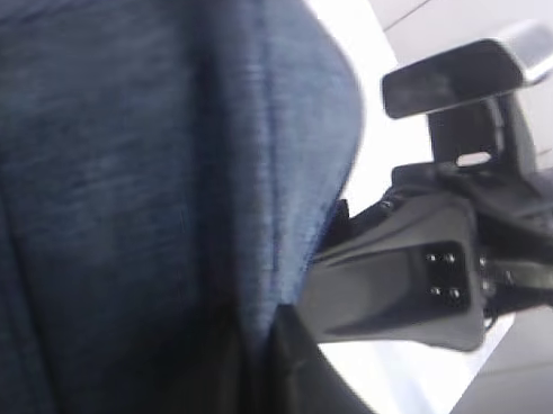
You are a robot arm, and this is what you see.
Measure the surface at (x=132, y=210) to the surface at (x=180, y=323), straight line. Give it in cm. No need to be exact. Say it as you would aloud.
Answer: three centimetres
Please estimate how far the surface at (x=72, y=297) lies from the surface at (x=145, y=213). Give it in cm. No need to be exact. Say it as you would aloud.
Answer: two centimetres
How far apart, point to point, are the surface at (x=235, y=357) and the surface at (x=77, y=187), in cm? No need to be exact. Say it as you would aloud.
Answer: five centimetres
What is the distance between the camera and the surface at (x=266, y=309), in cm? No need to be exact. Say it as you would aloud.
Answer: eleven centimetres
Note to self: check how much farther the surface at (x=132, y=210) is from the camera than the surface at (x=235, y=357). Give it in cm. No need to be exact. Say it as you would aloud.
Answer: two centimetres
Checking: how far is the surface at (x=145, y=213) from my camera right now, in cm? No need to be exact. Say it as you would aloud.
Answer: twelve centimetres
